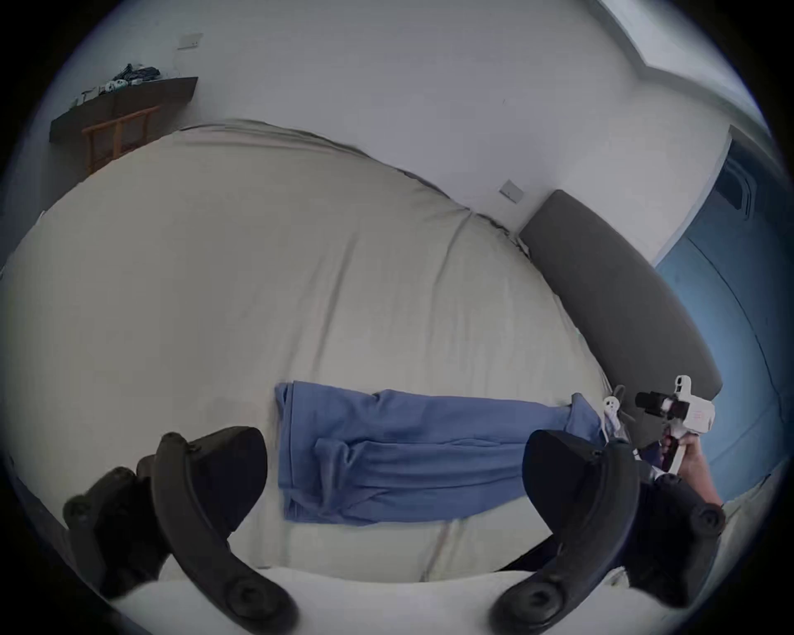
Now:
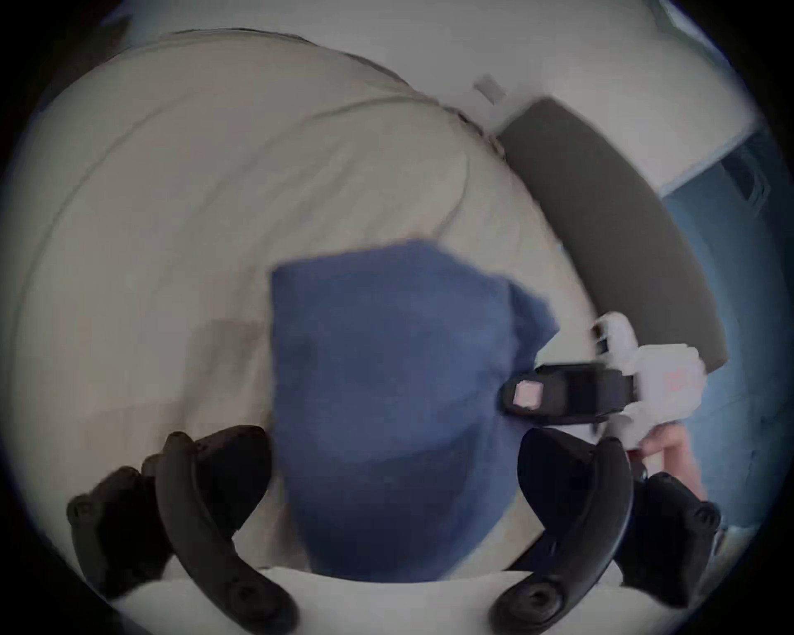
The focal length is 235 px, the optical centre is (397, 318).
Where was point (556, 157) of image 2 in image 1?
[570, 253]
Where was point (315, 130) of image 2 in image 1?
[447, 304]
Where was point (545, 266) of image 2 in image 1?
[566, 359]
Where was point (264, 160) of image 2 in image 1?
[441, 335]
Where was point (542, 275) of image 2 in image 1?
[564, 367]
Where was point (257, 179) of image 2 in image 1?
[445, 349]
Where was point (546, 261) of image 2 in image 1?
[567, 355]
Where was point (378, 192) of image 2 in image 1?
[485, 345]
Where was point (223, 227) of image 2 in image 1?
[447, 377]
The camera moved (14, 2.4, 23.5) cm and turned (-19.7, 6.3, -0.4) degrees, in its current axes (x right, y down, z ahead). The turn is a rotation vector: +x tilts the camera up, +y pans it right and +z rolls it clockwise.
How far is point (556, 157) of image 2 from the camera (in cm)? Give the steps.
In image 1: (570, 253)
Lens distortion: too large to triangulate
Estimated depth ≈ 74.2 cm
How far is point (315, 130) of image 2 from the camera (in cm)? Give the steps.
In image 1: (447, 304)
Lens distortion: too large to triangulate
Estimated depth ≈ 19.4 cm
